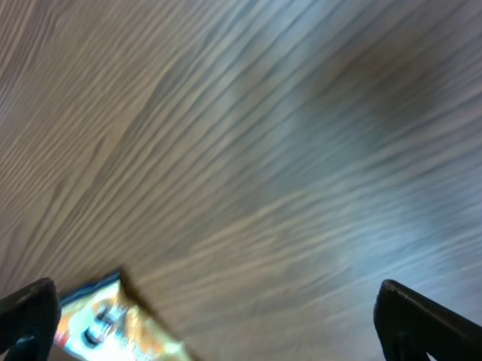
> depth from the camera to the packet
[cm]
34.0 centimetres
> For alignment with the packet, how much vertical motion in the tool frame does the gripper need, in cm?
21.6 centimetres down
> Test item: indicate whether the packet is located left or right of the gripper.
left
